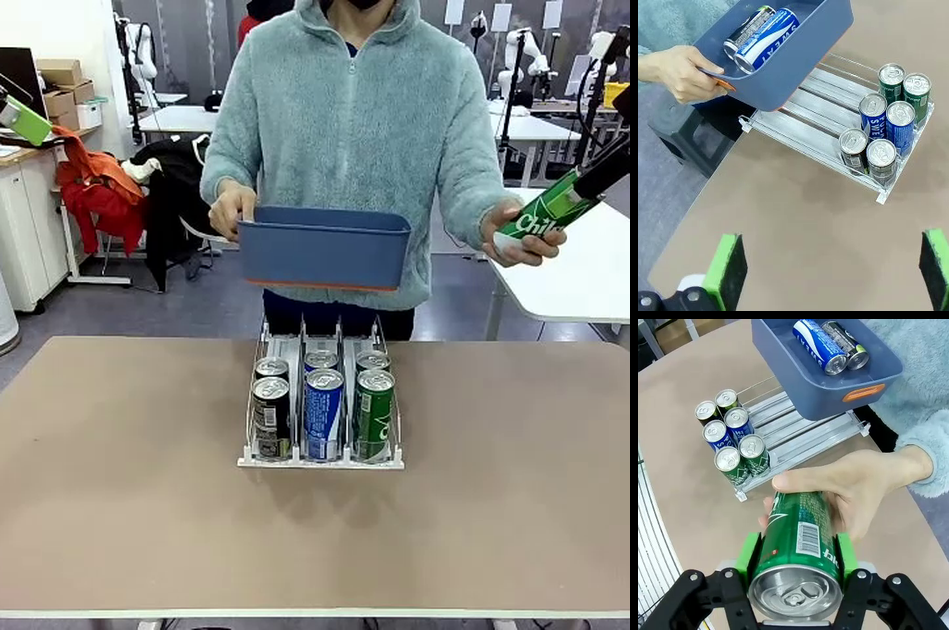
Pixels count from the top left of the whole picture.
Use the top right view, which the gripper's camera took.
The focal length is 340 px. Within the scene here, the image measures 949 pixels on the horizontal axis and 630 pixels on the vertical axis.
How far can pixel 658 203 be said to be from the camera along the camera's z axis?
183.7 cm

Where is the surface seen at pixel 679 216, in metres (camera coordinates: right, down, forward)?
(-0.641, 0.345, 1.770)

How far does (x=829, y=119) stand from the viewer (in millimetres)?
747

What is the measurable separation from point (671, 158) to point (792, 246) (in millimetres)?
1497

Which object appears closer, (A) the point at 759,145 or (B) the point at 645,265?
(A) the point at 759,145

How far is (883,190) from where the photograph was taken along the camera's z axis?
2.090 ft

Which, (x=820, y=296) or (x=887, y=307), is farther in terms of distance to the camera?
(x=820, y=296)

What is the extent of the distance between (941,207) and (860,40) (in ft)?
1.58

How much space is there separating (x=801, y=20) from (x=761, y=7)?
0.290 ft

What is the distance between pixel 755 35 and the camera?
55.9cm

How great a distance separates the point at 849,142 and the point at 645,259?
1.59 metres

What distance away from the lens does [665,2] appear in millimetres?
589

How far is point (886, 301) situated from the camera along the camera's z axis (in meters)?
0.56

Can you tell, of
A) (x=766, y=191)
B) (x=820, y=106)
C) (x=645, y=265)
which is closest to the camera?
(x=766, y=191)

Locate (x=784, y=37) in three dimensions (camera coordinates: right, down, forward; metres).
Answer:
(-0.019, -0.208, 0.565)

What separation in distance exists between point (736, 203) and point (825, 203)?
0.648ft

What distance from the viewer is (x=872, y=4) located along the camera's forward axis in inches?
34.51

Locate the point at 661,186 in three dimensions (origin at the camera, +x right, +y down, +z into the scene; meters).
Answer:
(-0.789, 0.190, 1.882)

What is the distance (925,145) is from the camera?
0.67 meters

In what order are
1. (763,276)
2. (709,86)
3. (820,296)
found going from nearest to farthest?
(709,86)
(820,296)
(763,276)

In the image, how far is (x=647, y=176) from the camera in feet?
6.37

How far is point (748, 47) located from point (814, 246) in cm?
39.5

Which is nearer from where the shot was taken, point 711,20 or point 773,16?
point 773,16
